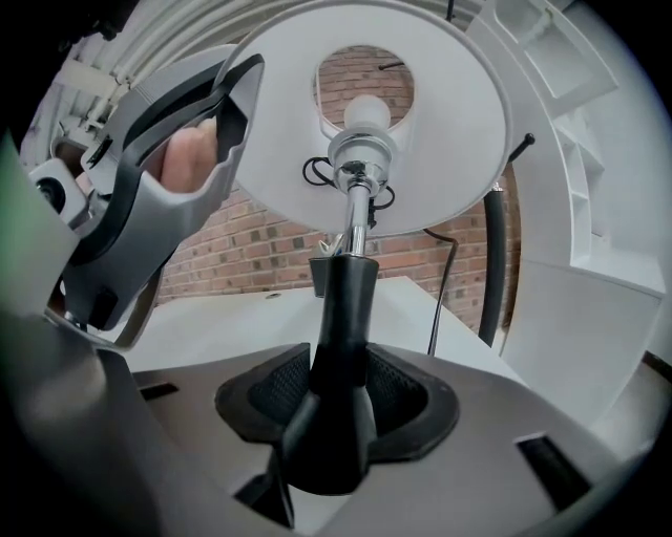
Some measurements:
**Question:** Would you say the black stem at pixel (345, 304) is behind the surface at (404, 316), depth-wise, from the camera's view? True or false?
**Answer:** false

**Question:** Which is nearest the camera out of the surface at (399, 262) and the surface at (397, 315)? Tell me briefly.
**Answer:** Looks like the surface at (397, 315).

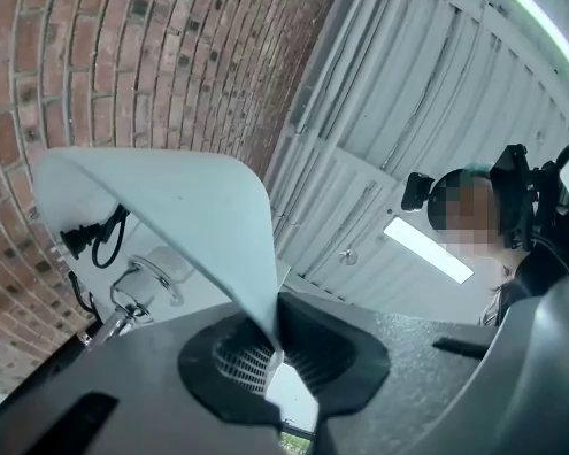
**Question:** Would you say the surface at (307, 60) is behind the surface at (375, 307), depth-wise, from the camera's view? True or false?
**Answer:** false

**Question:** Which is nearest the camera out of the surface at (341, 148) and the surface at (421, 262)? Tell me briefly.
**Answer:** Looks like the surface at (341, 148).

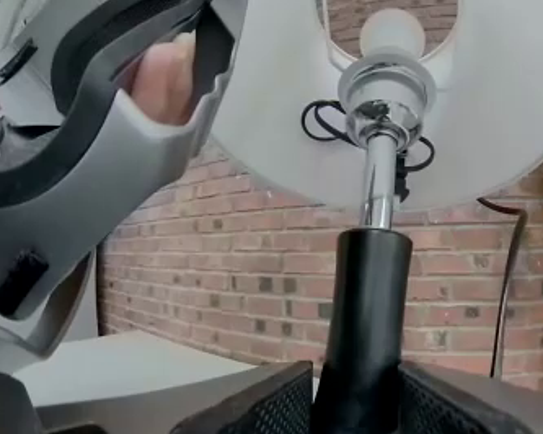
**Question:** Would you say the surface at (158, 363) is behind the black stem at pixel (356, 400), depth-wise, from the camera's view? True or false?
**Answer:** true

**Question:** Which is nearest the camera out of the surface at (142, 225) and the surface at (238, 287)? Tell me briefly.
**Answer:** Looks like the surface at (238, 287).

